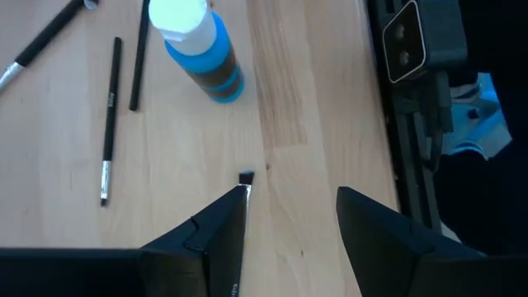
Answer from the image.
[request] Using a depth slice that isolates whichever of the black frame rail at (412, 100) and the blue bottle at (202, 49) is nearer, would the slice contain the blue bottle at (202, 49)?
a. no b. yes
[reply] b
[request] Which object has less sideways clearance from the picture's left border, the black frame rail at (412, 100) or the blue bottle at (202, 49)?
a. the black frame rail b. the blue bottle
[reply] b
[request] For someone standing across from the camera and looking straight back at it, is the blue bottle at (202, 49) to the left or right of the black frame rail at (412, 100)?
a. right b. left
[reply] a
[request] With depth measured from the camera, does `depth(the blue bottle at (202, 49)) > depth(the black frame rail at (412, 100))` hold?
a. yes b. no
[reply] b
